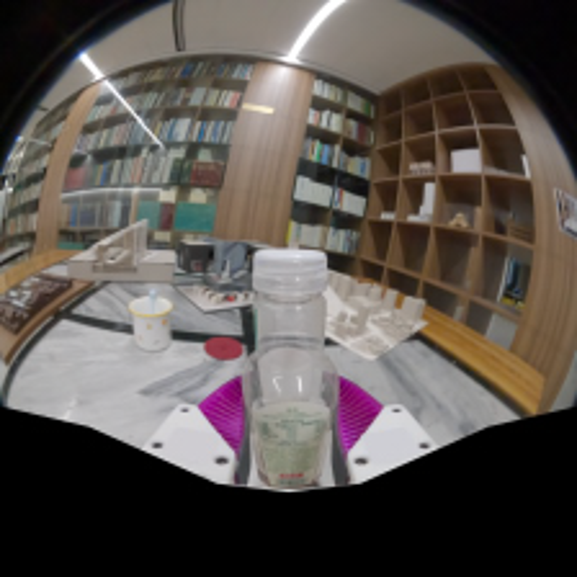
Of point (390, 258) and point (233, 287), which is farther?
point (390, 258)

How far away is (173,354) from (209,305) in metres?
0.284

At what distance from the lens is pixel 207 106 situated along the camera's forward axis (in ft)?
5.549

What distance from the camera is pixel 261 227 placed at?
225.2cm

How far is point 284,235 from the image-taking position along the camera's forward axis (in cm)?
233.7

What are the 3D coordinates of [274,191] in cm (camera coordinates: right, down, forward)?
(-14.9, -99.2, 218.5)

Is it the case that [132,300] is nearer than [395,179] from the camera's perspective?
Yes

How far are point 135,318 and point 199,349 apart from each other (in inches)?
6.29

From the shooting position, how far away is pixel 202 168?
6.412 feet

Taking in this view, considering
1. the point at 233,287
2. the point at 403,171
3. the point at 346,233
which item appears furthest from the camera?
the point at 346,233

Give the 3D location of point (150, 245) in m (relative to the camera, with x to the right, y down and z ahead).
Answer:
(-1.473, -0.446, 2.048)

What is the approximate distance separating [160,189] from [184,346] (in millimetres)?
2155

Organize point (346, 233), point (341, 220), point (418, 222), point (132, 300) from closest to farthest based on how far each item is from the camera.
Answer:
point (132, 300)
point (418, 222)
point (346, 233)
point (341, 220)

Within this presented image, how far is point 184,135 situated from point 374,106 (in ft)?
8.296

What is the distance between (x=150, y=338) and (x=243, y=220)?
1975 millimetres

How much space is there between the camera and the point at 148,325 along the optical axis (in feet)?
1.226

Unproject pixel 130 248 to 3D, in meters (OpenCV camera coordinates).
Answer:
(-0.657, -0.162, 0.751)

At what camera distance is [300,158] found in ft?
7.170

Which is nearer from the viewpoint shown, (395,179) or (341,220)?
(395,179)

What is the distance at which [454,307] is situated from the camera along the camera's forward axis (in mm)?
1785

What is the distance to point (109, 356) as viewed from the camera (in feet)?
1.077

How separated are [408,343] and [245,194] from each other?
2031 millimetres

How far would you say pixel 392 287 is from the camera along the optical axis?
2388 millimetres
